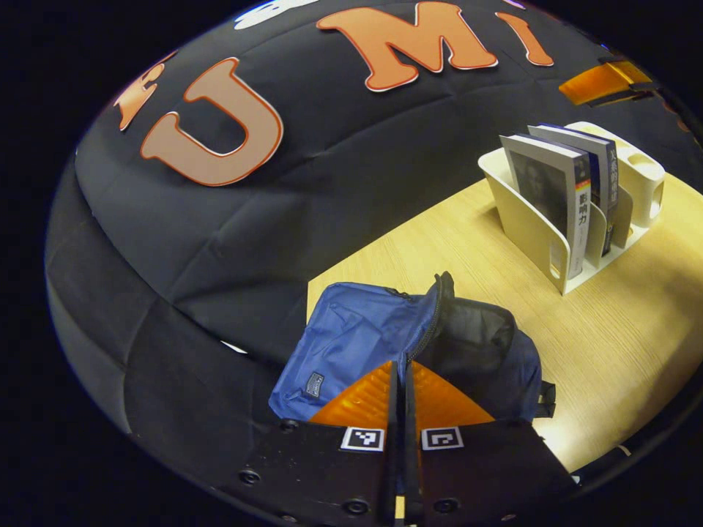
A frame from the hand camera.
How much distance lies between the white bookshelf near [530, 228] and the blue schoolbag near [358, 340], point to point?
=> From the white bookshelf near [530, 228] to the blue schoolbag near [358, 340] it is 36.0 centimetres.
How much distance lies between pixel [321, 238] and pixel [238, 208], point to point?
=> From pixel [321, 238] to pixel [238, 208] it is 25.6 centimetres.
How much distance lies between pixel [269, 312] and pixel [523, 320], point to point?
=> From pixel [269, 312] to pixel [523, 320] it is 73.1 centimetres.
How much distance lies between pixel [274, 263] and pixel [507, 291], point to point?
=> From pixel [274, 263] to pixel [507, 291] it is 61.2 centimetres.
Looking at this photo, what's the depth of the blue schoolbag near [358, 340]?
=> Relative to the camera, the blue schoolbag near [358, 340] sits at a depth of 36.7 centimetres.
Work out how much farther pixel [321, 238] lies from the camera than pixel [238, 208] does.
=> Subtracting the depth of pixel [238, 208] from that of pixel [321, 238] gives 13.5 centimetres.
Depth reading at the white bookshelf near [530, 228]?
=> The estimated depth of the white bookshelf near [530, 228] from the camera is 29.8 centimetres.
Is the camera closer to pixel [269, 312] than to pixel [507, 291]? Yes or no?
=> no
